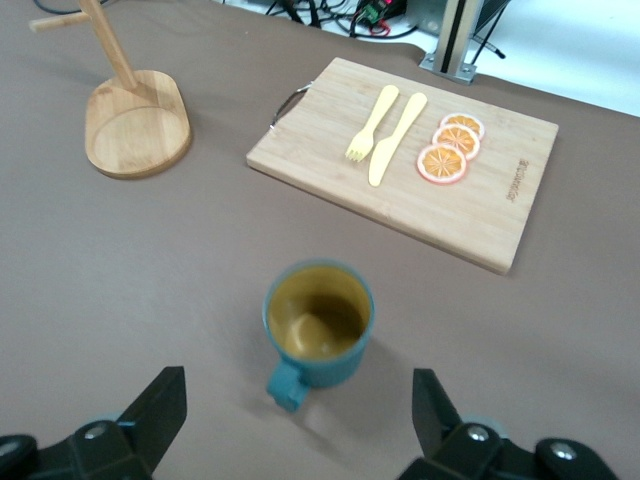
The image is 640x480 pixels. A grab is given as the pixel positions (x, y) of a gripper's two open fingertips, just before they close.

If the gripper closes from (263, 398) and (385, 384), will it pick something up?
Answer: No

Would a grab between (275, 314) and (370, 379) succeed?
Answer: No

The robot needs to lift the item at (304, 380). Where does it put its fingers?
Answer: [[262, 348], [378, 342]]

